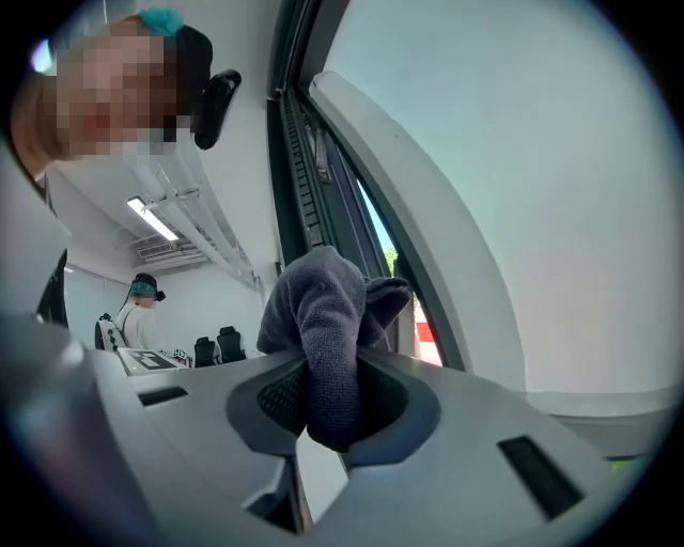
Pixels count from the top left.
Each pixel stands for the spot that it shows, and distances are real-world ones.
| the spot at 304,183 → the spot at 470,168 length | 0.208 m |
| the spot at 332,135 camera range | 0.239 m |
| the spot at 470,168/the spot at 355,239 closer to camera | the spot at 470,168 |
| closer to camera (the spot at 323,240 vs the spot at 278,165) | the spot at 323,240 |
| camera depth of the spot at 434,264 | 0.212 m |
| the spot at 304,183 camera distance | 0.200 m |
